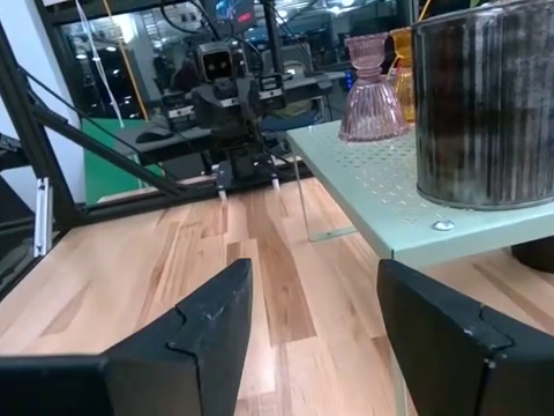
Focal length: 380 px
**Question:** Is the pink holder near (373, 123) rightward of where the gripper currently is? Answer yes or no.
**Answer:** yes

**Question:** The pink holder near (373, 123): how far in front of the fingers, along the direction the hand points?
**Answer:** 0.266 meters

